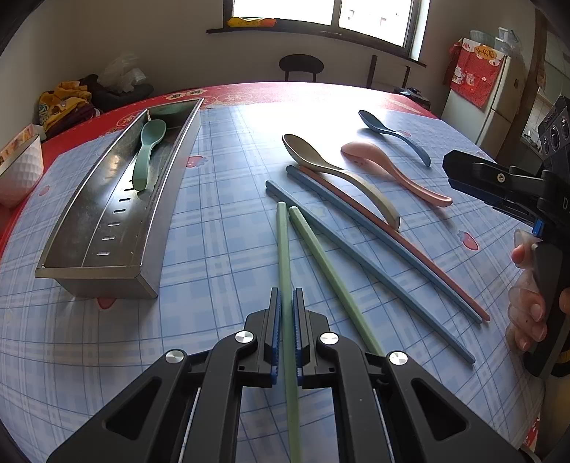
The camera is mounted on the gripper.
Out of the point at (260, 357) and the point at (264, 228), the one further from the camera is the point at (264, 228).
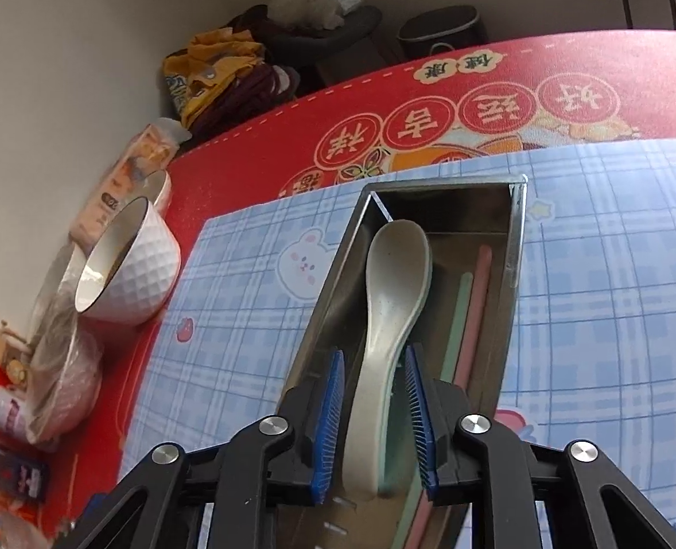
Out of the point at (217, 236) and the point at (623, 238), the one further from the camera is the point at (217, 236).
